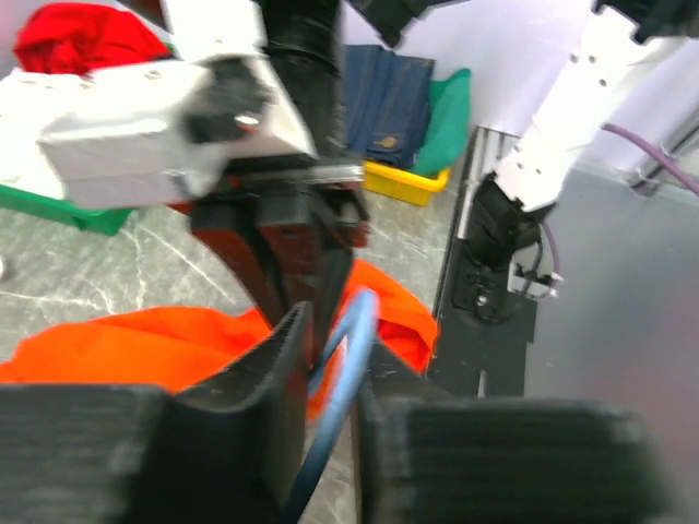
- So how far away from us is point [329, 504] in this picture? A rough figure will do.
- About 420 millimetres
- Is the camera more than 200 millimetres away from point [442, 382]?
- Yes
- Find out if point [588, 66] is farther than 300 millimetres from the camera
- Yes
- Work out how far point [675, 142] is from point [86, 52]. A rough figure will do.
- About 885 millimetres
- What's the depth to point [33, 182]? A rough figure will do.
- About 526 millimetres
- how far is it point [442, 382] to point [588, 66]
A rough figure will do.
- About 350 millimetres
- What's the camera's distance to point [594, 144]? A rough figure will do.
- About 738 millimetres
